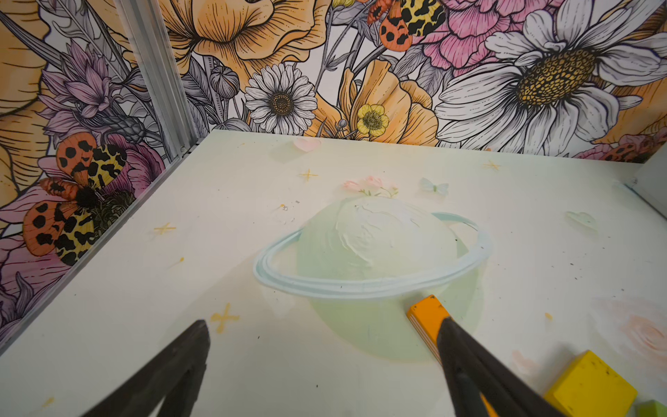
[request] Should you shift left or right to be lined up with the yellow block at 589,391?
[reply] right
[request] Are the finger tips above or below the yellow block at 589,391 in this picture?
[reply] above
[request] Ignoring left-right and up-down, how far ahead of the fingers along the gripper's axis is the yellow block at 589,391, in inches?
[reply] 1.1 inches
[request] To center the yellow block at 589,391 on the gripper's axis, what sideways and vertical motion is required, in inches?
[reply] 7.3 inches right, then 3.9 inches down
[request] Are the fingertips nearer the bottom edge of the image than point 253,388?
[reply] no
